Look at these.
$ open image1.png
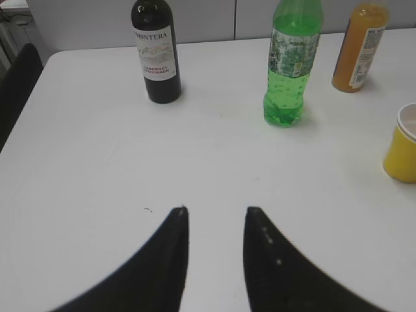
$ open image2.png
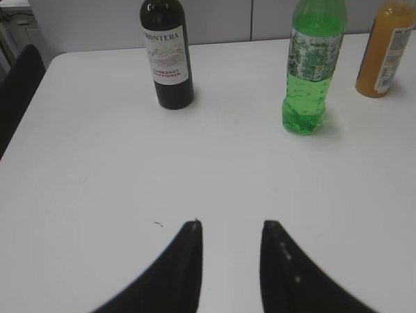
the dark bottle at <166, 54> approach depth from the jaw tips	0.40 metres
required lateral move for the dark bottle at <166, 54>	left
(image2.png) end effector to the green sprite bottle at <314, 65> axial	0.33 metres
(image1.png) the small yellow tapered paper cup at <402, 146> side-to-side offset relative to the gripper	right by 0.23 metres
